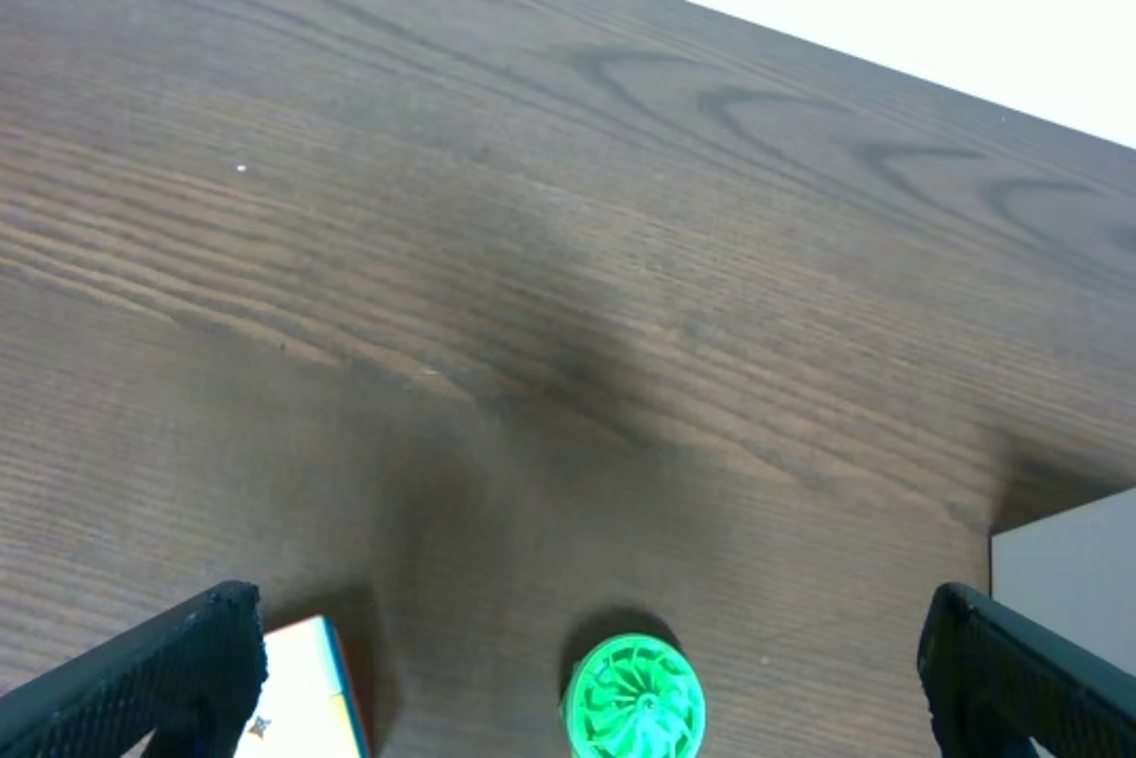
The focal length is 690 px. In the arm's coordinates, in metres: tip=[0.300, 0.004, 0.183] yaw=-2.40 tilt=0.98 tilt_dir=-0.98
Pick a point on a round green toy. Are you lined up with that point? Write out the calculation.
Round green toy: at (631, 697)
Going straight down, the gripper lands at: (465, 704)
Offset right in the image ≈ 0.058 m
Offset up in the image ≈ 0.003 m
Image right, in the arm's axes = (cos(yaw), sin(yaw)) = (cos(-2.40), sin(-2.40)) = (-0.737, -0.675)
Image up, in the arm's axes = (-sin(yaw), cos(yaw)) = (0.675, -0.737)
Move = offset right · image right + offset up · image up = 0.058 · (-0.737, -0.675) + 0.003 · (0.675, -0.737) = (-0.041, -0.041) m
Target = tip + move = (0.300, 0.004) + (-0.041, -0.041) = (0.259, -0.037) m
Length of the move = √((-0.041)² + (-0.041)²) = 0.058 m
Lined up (within 0.02 m)? 0.058 ≥ 0.02, so no
